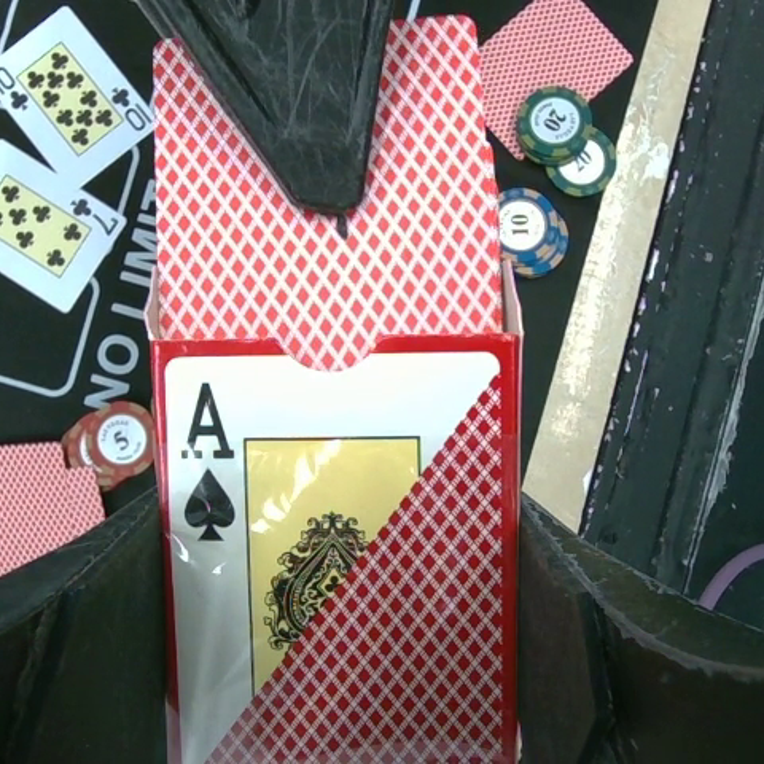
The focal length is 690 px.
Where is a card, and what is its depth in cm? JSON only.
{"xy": [58, 83], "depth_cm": 38.0}
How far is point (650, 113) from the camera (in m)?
0.380
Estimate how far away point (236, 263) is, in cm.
12.2
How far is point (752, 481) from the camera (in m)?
0.369
